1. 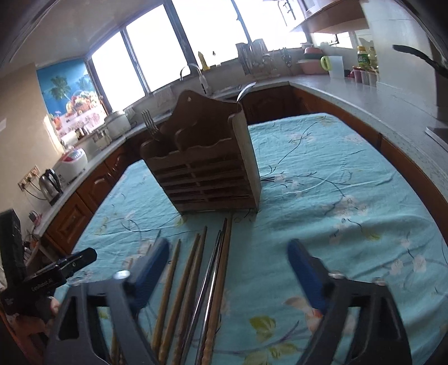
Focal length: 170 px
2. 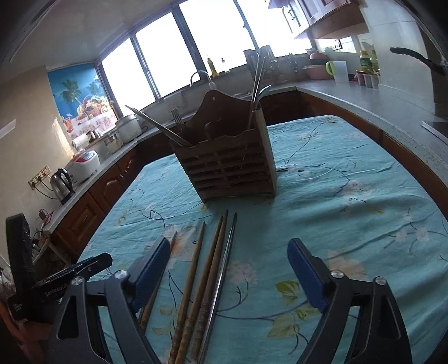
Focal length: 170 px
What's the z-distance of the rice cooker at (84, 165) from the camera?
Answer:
944mm.
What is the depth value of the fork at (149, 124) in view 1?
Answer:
239mm.
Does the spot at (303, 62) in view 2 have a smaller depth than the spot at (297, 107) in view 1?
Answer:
No.
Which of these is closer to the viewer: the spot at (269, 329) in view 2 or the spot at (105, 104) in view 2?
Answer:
The spot at (269, 329) in view 2.
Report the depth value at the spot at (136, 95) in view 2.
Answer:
1790mm.
